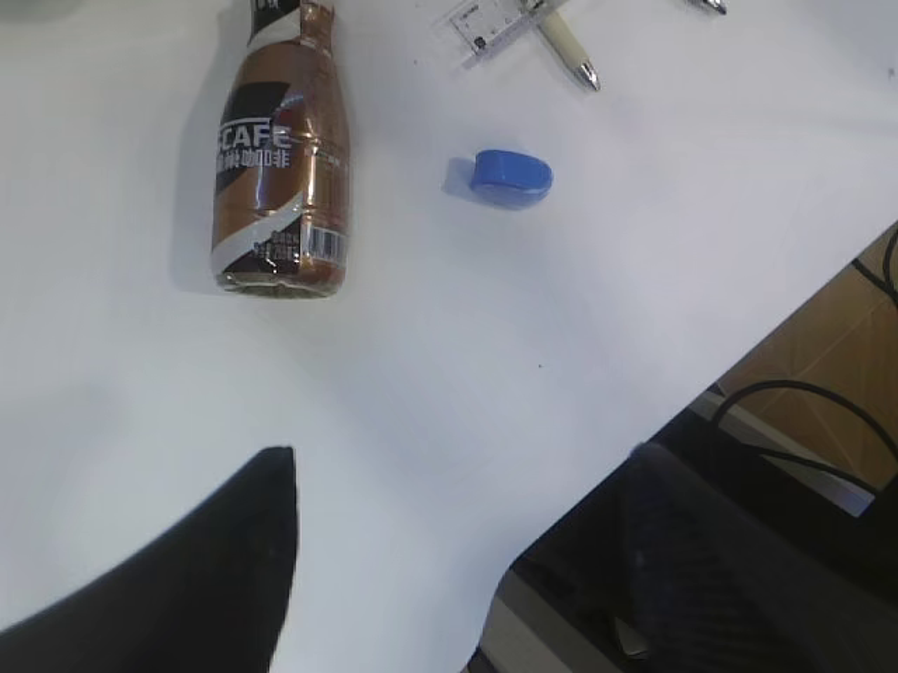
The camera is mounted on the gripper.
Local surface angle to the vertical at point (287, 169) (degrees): 86
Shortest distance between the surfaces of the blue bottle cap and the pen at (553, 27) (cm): 7
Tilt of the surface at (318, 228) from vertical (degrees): 53
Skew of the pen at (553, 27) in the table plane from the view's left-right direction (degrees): 52
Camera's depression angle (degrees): 78
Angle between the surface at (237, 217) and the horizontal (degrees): 36
